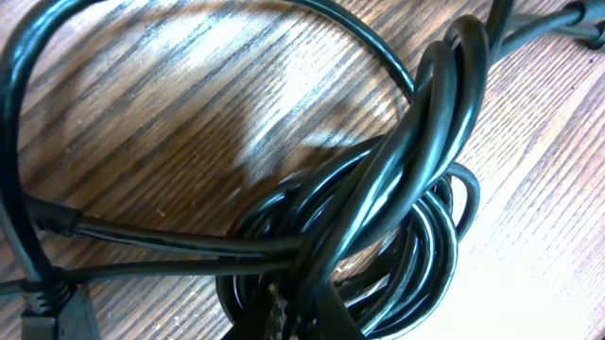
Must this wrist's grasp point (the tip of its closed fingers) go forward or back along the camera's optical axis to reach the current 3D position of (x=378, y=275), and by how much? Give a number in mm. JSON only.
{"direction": "forward", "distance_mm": 18}

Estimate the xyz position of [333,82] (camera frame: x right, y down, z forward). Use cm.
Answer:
(1.0, -2.9, 10.0)

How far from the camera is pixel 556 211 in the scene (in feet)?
0.54

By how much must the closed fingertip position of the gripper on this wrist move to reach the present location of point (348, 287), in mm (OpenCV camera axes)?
(18, 10, 19)

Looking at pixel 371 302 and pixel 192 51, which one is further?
pixel 371 302

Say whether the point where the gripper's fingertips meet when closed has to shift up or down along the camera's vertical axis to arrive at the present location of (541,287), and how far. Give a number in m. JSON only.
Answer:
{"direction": "down", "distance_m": 0.036}

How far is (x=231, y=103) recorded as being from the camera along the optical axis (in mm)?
90

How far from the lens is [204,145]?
91 mm

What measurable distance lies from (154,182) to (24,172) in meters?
0.03

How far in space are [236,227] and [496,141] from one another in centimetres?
11.7

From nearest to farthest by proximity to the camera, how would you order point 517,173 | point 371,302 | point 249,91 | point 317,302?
point 317,302, point 249,91, point 371,302, point 517,173

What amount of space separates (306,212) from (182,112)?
0.148ft

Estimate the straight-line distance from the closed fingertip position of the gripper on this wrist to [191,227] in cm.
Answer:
3.8

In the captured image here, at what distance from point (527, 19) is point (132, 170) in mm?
148

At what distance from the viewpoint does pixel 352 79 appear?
102 mm

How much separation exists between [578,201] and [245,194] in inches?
7.30

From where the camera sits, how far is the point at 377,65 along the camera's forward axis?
10.4cm

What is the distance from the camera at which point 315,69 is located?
96 mm

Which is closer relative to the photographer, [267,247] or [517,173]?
[267,247]

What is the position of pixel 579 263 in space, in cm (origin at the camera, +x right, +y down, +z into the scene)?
(16.9, 5.7, 18.7)

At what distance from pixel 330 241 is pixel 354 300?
0.178ft

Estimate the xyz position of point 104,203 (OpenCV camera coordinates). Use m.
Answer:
(-0.056, 0.009, 0.085)

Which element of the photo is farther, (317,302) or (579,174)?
(579,174)

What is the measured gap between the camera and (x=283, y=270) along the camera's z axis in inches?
3.37

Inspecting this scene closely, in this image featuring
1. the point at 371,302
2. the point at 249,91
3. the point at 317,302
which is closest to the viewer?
the point at 317,302

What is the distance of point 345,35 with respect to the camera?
0.318 ft

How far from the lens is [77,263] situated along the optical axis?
0.09m
